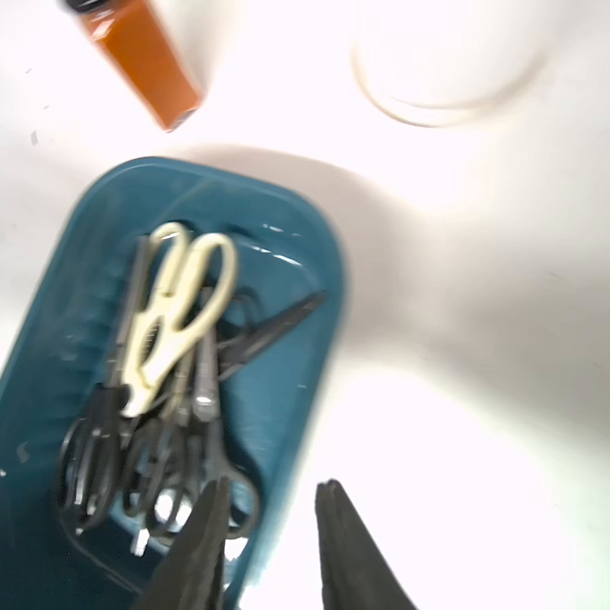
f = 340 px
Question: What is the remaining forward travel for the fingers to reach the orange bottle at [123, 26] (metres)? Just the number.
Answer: 0.172

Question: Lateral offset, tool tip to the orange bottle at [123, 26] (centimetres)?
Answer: 8.2 to the left

